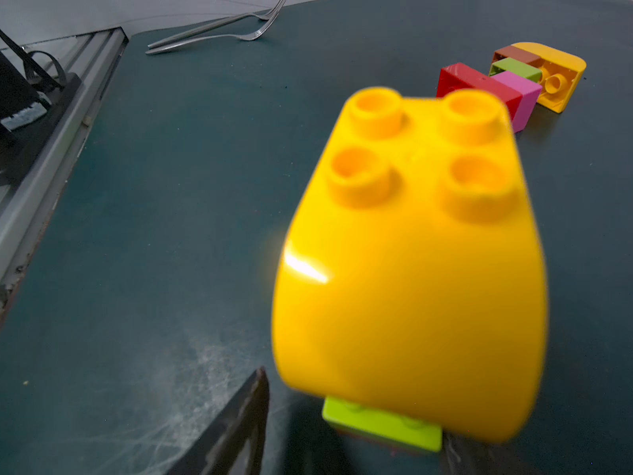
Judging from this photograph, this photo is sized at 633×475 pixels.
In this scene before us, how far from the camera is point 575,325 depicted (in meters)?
0.113

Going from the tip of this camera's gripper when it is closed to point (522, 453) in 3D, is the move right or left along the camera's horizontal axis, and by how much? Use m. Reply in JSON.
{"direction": "right", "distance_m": 0.066}

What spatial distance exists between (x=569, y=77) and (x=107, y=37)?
0.635 meters

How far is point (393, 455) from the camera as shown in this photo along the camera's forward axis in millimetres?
98

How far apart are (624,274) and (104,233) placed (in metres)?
0.305

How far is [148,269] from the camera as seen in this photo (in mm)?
165

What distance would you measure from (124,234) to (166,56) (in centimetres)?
31.9

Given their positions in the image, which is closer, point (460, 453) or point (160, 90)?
point (460, 453)

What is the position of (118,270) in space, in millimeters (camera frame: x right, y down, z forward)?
(-114, 18, 168)

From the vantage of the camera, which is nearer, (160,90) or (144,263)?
(144,263)

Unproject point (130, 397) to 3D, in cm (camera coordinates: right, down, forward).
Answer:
(-8.0, 6.5, 12.4)

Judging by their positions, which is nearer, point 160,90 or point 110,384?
point 110,384

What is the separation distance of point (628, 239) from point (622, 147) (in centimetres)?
9.4

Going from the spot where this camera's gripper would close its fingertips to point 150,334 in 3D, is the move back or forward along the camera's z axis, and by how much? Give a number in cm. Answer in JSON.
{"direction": "forward", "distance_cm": 4.6}

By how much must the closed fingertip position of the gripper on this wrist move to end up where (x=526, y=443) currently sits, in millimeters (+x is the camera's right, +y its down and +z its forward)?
(69, 22, -2)

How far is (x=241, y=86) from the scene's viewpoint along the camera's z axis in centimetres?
30.4

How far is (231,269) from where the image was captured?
0.158 m

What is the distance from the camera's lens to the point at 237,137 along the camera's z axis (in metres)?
0.241

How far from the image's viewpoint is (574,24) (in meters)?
0.324

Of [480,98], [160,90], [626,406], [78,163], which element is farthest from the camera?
[160,90]

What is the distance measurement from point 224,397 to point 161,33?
564 mm

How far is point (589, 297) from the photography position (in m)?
0.119

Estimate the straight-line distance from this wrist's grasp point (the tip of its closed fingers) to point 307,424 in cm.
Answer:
2.7

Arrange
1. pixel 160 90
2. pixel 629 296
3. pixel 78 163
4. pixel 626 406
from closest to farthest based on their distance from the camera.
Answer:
pixel 626 406 → pixel 629 296 → pixel 78 163 → pixel 160 90

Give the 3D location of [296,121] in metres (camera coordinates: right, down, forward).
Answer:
(-0.017, -0.100, 0.247)

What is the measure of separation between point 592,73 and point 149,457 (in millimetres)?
441

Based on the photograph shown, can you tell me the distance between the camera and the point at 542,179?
6.62 inches
